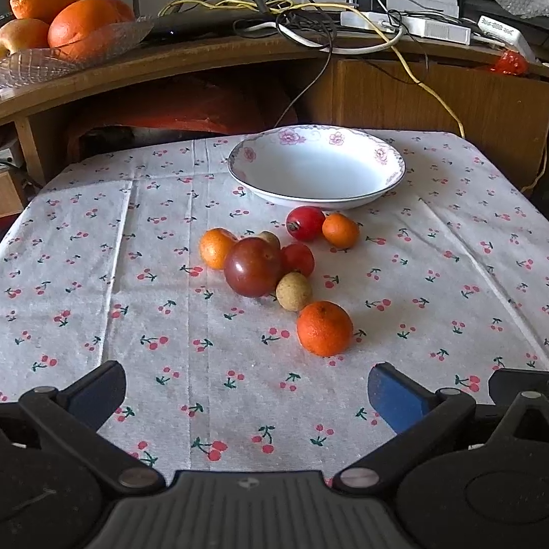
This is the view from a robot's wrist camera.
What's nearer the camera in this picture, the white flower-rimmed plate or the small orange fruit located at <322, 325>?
Looks like the small orange fruit.
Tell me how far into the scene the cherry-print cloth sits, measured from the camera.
It's roughly 26.5 cm from the lens.
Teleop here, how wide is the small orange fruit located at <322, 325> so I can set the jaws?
My estimate is 3.5 cm.
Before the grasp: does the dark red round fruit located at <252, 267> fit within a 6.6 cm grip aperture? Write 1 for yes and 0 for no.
1
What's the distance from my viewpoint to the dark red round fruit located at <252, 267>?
Estimated at 25.0 cm.
